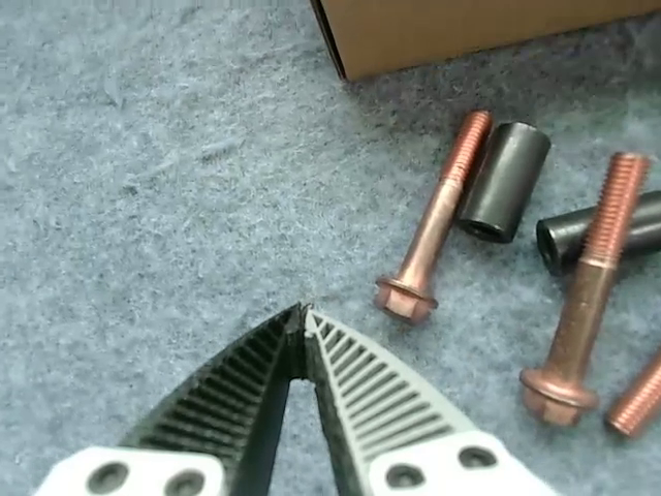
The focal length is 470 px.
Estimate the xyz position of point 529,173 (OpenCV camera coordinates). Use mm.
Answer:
(60, -23, 141)

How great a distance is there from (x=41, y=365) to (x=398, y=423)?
156mm

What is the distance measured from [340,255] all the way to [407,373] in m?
0.069

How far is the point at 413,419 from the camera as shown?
0.087 m

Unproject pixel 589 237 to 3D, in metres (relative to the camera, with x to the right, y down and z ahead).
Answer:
(0.069, -0.003, 0.125)

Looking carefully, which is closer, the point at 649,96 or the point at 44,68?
the point at 649,96

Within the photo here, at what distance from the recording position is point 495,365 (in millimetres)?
144

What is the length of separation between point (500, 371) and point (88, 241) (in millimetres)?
161

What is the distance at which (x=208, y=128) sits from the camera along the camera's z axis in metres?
0.186

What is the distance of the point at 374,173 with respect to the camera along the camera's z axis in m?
0.166

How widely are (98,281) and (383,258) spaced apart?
0.365 feet

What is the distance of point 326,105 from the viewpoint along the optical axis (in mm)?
176

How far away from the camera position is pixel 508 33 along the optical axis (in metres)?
0.162

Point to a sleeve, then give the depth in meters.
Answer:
[502, 180], 0.140 meters

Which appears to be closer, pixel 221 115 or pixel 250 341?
pixel 250 341

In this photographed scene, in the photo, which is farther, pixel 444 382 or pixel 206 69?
pixel 206 69

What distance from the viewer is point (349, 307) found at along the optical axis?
0.518 ft

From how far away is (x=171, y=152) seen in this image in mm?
188
